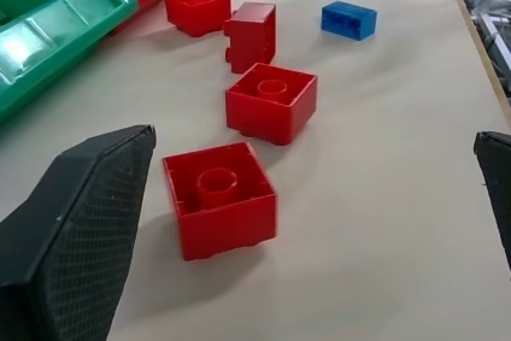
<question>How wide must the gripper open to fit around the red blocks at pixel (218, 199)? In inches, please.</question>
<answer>1.2 inches.</answer>
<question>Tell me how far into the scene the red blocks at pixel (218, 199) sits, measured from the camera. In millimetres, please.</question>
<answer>147 millimetres.</answer>
